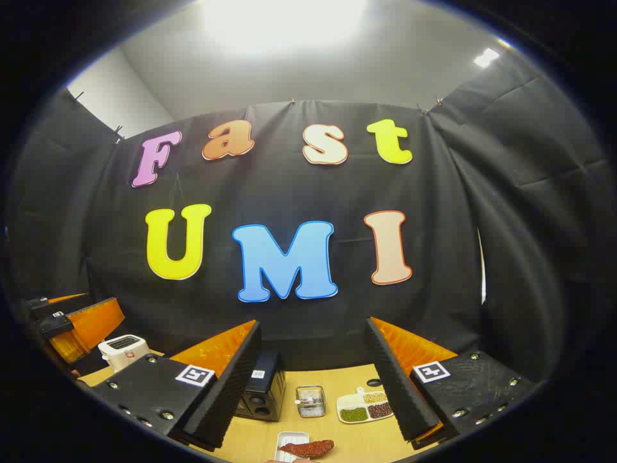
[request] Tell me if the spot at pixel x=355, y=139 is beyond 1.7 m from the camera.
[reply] No
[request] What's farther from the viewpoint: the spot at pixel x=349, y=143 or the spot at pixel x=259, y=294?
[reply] spot at pixel x=349, y=143
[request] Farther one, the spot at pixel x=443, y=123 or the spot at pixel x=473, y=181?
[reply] spot at pixel x=443, y=123
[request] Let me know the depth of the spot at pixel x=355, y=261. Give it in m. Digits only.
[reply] 0.674
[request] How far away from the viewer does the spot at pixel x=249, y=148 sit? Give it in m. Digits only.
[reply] 0.734
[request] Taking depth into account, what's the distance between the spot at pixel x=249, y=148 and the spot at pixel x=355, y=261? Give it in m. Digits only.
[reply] 0.629
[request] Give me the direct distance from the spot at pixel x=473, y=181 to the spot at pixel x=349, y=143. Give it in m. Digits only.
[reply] 0.585
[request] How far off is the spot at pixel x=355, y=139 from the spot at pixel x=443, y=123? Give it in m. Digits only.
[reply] 0.540
